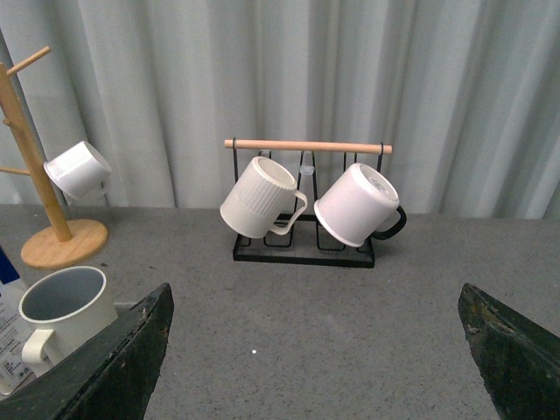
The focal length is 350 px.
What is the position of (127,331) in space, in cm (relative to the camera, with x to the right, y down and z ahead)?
(-3.4, 2.6, 7.6)

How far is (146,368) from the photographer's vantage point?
0.083 metres

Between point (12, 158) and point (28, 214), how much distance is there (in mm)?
116

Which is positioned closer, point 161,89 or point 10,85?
point 10,85

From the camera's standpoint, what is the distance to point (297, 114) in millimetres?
619

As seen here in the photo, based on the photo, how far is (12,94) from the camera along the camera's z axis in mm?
455

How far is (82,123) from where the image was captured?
637 millimetres

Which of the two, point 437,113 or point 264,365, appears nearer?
point 264,365

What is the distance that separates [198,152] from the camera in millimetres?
661

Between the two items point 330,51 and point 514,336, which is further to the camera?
point 330,51

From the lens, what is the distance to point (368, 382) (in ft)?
1.244

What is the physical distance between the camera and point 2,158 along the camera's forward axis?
0.654 m

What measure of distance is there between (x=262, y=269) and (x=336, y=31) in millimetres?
410

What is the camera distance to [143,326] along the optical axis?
0.260 ft

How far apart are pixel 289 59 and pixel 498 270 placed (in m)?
0.477

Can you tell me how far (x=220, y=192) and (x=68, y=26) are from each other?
36.7 cm

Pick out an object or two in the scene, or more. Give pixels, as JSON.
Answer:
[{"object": "cup", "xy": [66, 311]}]

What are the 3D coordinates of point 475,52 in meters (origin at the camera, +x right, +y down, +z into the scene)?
(0.314, -0.262, 0.556)
